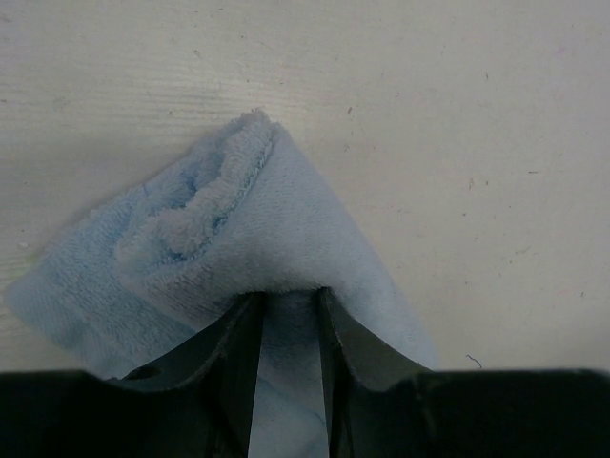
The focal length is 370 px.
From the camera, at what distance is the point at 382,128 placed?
200mm

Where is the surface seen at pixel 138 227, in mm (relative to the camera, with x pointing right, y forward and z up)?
(-62, 133, 2)

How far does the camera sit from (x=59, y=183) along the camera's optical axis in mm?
140

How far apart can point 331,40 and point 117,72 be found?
96mm

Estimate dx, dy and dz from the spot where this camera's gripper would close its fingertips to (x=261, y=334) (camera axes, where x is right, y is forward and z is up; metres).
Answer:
(-0.010, -0.009, -0.014)

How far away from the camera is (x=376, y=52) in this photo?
0.19m

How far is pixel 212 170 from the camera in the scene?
0.14 metres

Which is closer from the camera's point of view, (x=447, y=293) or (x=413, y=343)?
(x=413, y=343)

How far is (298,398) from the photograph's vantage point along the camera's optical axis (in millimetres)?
168

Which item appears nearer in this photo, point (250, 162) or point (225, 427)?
point (225, 427)

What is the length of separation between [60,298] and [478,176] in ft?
0.77

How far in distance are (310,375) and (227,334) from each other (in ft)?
0.26

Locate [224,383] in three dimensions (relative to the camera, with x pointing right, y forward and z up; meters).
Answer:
(-0.018, 0.077, -0.031)

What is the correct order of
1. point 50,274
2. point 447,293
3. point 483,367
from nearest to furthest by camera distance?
1. point 50,274
2. point 447,293
3. point 483,367

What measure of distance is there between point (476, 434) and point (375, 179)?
0.593 feet

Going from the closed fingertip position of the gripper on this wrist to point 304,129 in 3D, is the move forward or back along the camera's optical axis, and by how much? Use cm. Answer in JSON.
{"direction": "forward", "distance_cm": 3.2}

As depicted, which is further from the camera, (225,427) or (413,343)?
(413,343)

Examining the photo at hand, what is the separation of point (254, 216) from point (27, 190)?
0.09 m

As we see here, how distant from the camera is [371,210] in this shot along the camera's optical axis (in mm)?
207

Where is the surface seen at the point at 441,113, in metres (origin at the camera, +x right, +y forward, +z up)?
(0.076, 0.216, 0.069)

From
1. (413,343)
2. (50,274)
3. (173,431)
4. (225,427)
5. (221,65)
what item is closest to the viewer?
(173,431)

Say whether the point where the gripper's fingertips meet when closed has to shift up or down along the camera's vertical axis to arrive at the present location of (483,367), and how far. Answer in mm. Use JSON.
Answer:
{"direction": "down", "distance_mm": 79}

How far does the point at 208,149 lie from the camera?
0.458 feet

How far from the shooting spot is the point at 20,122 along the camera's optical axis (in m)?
0.13

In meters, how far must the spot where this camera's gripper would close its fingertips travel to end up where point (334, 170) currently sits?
0.07

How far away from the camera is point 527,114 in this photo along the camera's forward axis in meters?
0.25

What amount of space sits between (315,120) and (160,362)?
0.14m
